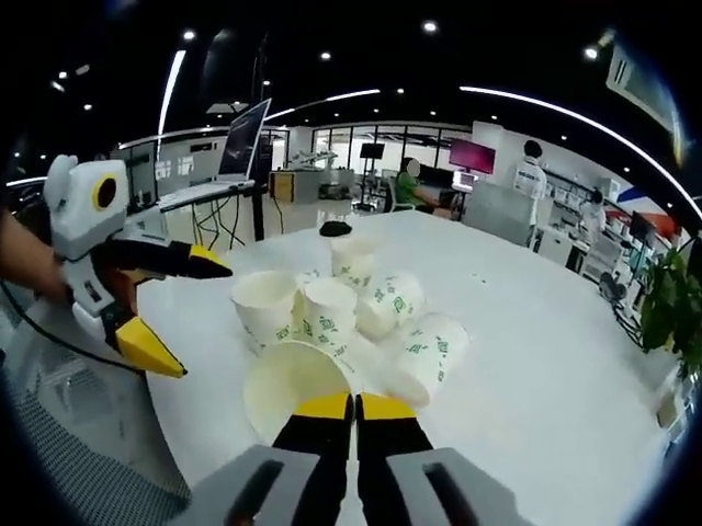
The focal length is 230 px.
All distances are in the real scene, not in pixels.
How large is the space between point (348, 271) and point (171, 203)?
0.476 metres

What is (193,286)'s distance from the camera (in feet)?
1.198

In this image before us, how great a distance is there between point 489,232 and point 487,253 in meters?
0.851

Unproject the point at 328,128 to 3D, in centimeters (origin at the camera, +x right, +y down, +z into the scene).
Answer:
(-59.4, -391.0, 488.3)

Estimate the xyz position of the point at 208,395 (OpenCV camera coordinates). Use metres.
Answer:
(-0.152, 0.119, 0.190)

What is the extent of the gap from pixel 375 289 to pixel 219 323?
0.226 metres

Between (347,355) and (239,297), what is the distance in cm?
13.7

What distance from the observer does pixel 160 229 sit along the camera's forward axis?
3.856ft

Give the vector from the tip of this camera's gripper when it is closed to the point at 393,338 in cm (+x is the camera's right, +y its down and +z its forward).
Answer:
(4.4, 1.9, 17.4)

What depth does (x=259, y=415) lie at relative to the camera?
0.127 m

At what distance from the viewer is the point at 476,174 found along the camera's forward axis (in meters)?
2.596

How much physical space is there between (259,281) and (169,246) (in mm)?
109

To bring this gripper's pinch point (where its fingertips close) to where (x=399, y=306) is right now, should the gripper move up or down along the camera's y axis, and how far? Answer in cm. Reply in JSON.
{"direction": "up", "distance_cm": 2.6}

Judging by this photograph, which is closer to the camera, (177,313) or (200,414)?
(200,414)

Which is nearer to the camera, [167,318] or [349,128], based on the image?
[167,318]

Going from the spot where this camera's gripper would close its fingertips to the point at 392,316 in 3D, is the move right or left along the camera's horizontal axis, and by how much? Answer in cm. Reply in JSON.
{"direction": "right", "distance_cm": 3.8}

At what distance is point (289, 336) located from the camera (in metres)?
0.247

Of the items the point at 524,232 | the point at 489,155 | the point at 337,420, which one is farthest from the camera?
the point at 489,155

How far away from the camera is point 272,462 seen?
0.048 metres

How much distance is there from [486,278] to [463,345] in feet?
1.153

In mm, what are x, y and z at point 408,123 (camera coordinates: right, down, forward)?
(1368, -3871, 4493)

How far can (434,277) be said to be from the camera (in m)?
0.471

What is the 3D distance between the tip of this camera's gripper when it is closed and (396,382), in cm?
9.3

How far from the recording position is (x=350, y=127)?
4.814 meters

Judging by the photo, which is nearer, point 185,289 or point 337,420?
point 337,420

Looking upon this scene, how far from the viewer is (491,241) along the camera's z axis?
83.5 centimetres

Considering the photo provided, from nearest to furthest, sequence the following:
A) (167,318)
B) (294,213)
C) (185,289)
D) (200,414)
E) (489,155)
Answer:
(200,414) → (167,318) → (185,289) → (489,155) → (294,213)
